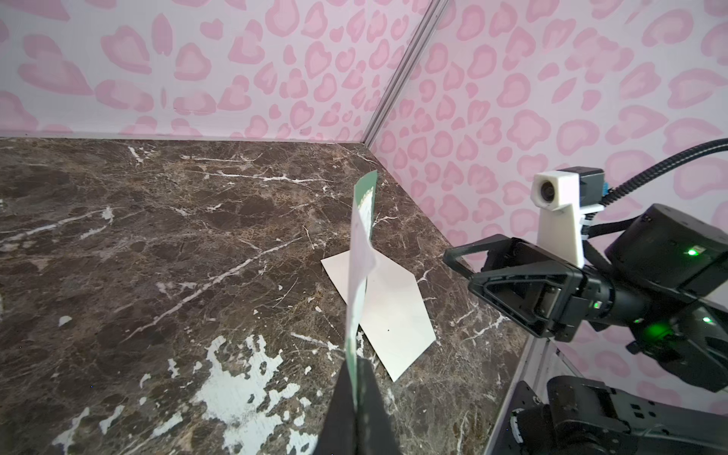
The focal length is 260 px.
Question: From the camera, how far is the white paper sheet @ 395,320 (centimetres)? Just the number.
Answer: 46.0

